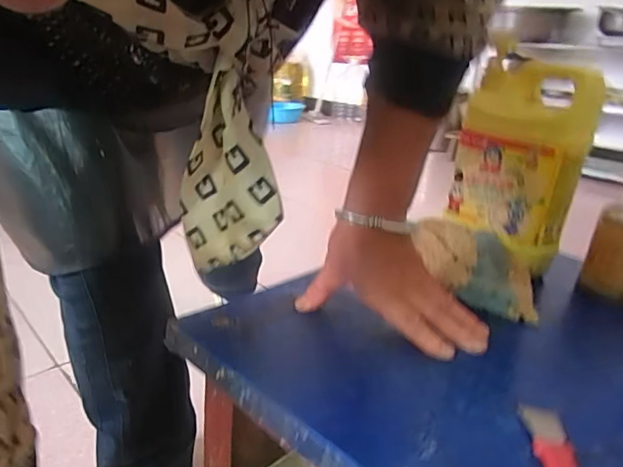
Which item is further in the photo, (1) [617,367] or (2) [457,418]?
(1) [617,367]

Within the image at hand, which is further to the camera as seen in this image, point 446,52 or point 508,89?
point 508,89

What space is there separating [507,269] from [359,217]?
8.43 inches

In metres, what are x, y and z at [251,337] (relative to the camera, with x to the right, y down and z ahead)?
(-0.052, 0.090, 0.422)

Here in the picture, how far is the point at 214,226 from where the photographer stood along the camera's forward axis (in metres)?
0.295

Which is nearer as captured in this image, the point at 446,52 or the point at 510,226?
the point at 446,52

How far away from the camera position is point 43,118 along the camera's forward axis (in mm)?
451

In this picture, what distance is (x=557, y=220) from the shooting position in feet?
1.845

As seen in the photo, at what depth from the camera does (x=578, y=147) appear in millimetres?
525

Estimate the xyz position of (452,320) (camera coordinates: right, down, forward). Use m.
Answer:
(0.122, 0.077, 0.443)

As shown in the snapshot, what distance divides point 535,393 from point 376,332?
0.132 m

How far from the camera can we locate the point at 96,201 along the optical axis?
1.552ft

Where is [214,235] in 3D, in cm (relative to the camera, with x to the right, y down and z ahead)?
(-5.8, 0.1, 29.7)

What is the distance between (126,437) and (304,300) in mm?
313

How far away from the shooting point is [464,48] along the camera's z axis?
1.354 feet

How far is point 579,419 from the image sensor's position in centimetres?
36.8

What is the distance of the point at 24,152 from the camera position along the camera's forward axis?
452 mm

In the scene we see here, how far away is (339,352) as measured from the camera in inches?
16.45

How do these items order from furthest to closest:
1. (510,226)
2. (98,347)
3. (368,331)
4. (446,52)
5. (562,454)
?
(510,226) > (98,347) > (368,331) > (446,52) > (562,454)

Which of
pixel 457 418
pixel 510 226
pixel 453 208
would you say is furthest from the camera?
pixel 453 208

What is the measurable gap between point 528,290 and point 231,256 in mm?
377

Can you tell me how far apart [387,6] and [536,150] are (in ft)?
0.783

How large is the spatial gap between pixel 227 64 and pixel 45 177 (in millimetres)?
312
